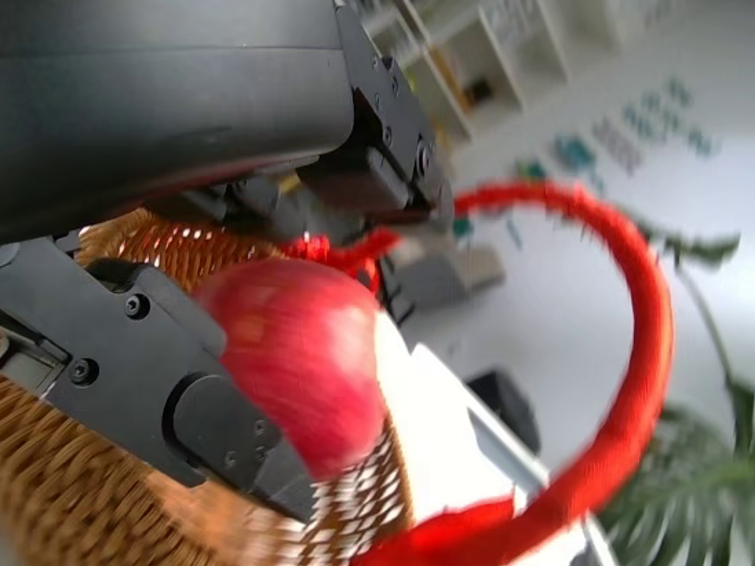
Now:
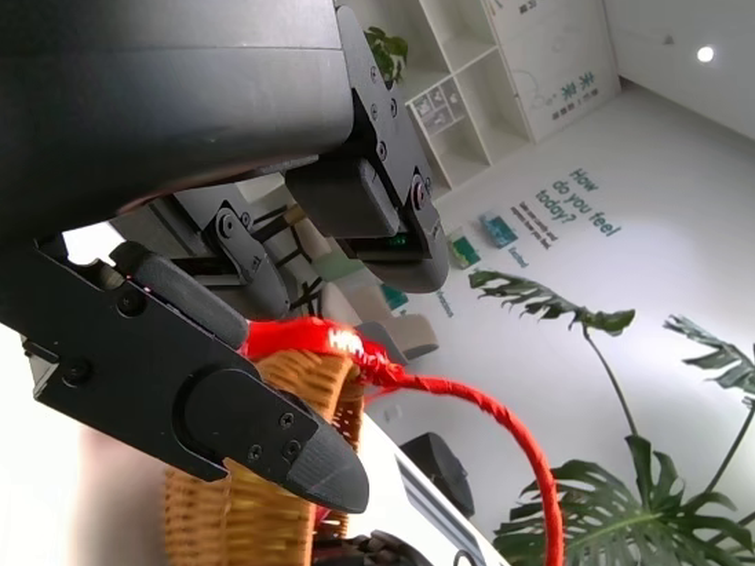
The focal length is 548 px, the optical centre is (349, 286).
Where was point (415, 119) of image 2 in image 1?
[485, 30]
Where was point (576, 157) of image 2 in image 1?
[671, 66]
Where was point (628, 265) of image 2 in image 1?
[728, 188]
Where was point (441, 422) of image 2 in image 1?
[509, 352]
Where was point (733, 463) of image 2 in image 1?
out of view
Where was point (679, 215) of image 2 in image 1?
out of view
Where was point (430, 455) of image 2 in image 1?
[496, 391]
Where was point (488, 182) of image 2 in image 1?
[565, 99]
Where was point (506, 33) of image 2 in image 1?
out of view
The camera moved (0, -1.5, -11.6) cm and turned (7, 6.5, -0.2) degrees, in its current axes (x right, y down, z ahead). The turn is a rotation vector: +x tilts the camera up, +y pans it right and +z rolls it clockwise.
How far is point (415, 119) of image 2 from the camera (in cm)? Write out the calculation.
Same point in image 1: (485, 30)
Lens distortion: small
With the camera's turn undone = (485, 30) rotated by (-7, -6.5, 0.2) degrees = (416, 112)
Shift in y = 112 - 119 = -7 px, too small to triangulate
Estimated depth ≈ 389.2 cm
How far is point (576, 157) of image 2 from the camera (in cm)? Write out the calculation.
Same point in image 1: (671, 66)
Lens distortion: small
With the camera's turn undone = (671, 66) rotated by (-7, -6.5, 0.2) degrees = (583, 151)
Shift in x = 583 - 576 = 7 px, too small to triangulate
Estimated depth ≈ 370.4 cm
